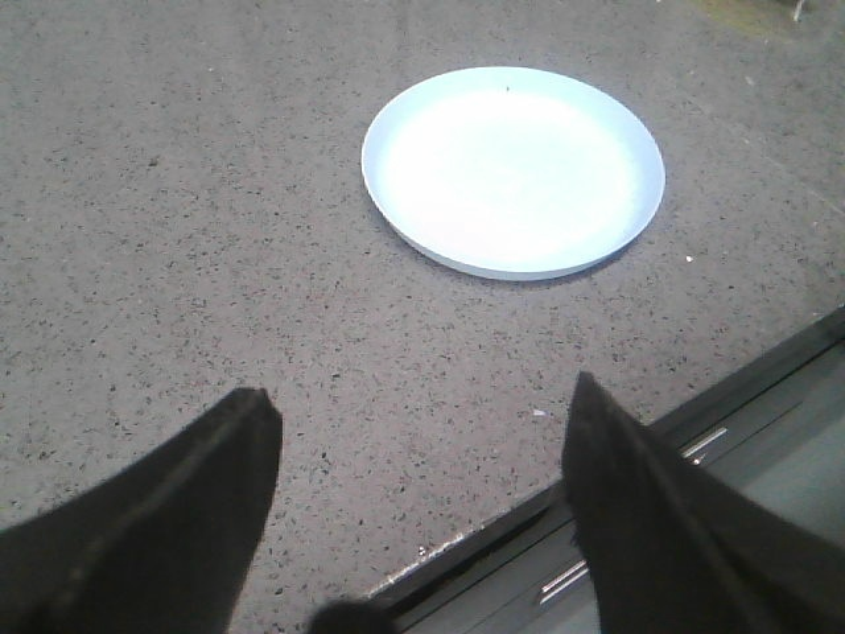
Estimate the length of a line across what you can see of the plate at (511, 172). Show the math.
Real span ~ 17.9 cm
Opposite edges: (363, 173), (664, 173)
Span in the image = 664 - 363 = 301 px
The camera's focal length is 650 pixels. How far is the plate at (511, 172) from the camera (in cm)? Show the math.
Distance from the camera = focal length * real span / span in the image = 650 * 17.9 / 301 = 38.7 cm
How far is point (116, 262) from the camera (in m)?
0.363
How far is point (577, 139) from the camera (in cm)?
42.2
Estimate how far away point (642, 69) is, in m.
0.469
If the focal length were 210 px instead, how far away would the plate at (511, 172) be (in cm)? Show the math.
Distance from the camera = focal length * real span / span in the image = 210 * 17.9 / 301 = 12.5 cm
